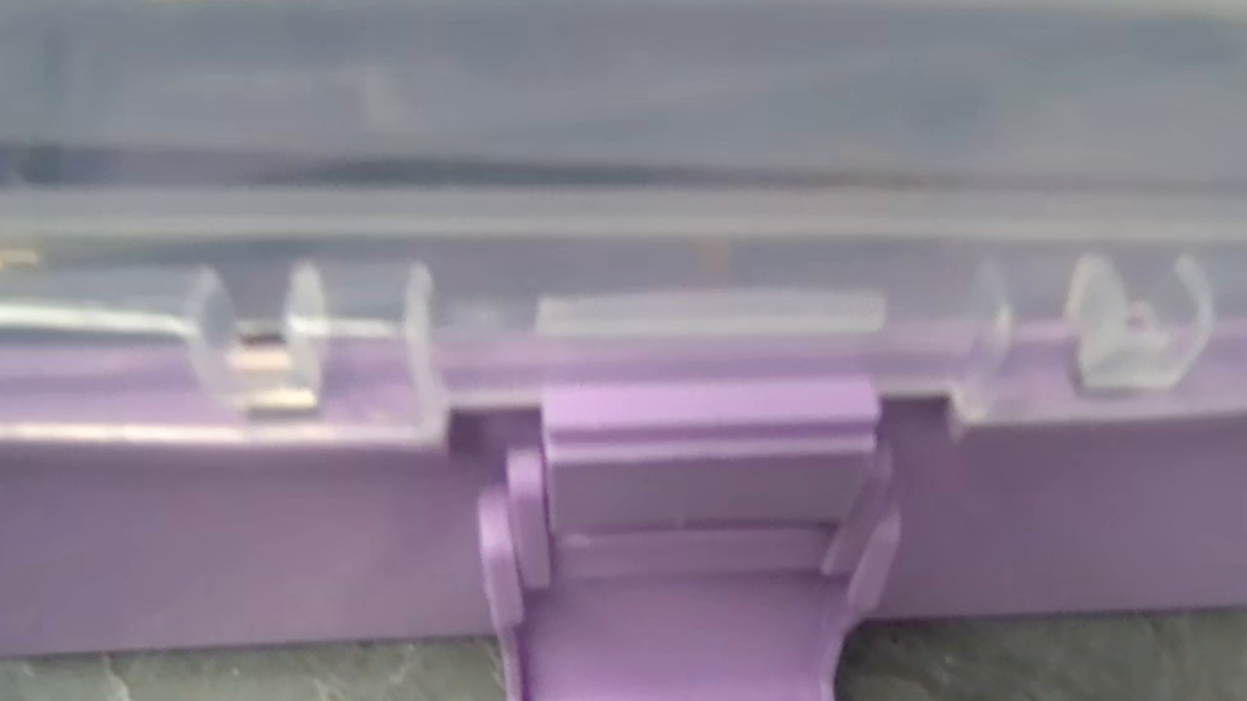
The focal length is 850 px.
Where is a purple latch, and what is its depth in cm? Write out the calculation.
Pixel: (696, 519)
Edges: (485, 584), (892, 561)
Span in the image = √((892 - 485)² + (584 - 561)²) = 408 px
Real span ≈ 4.8 cm
Distance from the camera = focal length · real span / span in the image = 850 · 4.8 / 408 = 10.0 cm
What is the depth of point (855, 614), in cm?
11.0
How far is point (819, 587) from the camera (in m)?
0.110
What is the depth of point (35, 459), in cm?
8.6
